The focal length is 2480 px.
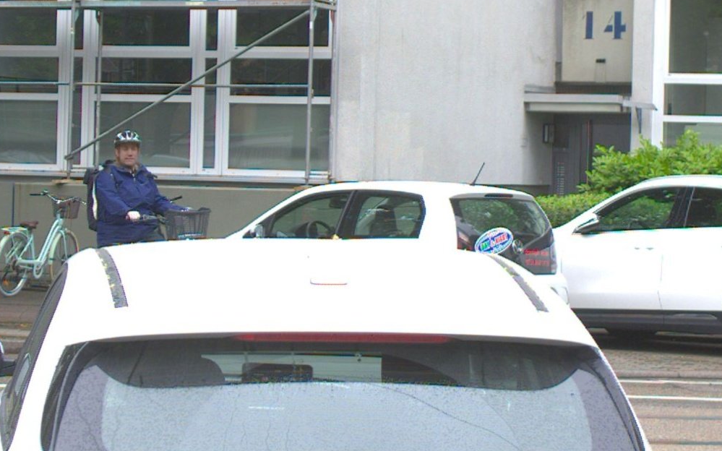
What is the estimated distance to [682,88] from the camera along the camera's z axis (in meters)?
35.1

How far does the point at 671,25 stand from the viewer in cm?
3505

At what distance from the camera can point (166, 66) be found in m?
36.1

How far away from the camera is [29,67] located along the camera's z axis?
1271 inches

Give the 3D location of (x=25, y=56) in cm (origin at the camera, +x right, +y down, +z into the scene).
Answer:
(-423, -212, 3106)

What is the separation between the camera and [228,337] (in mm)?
5224

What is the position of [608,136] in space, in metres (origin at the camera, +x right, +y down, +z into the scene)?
(3.58, -1.27, 36.14)

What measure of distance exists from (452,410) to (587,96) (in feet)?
98.8

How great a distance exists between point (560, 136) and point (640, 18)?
210 cm

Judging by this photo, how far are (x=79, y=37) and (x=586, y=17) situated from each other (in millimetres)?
7621

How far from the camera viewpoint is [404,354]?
5204 millimetres

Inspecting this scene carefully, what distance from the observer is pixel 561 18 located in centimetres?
3564

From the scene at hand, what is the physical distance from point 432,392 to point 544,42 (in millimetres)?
29967

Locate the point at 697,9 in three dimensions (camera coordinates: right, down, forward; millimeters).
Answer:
(4893, -3119, 36222)

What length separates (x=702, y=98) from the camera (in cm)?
3658

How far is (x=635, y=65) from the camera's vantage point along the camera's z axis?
36059 mm
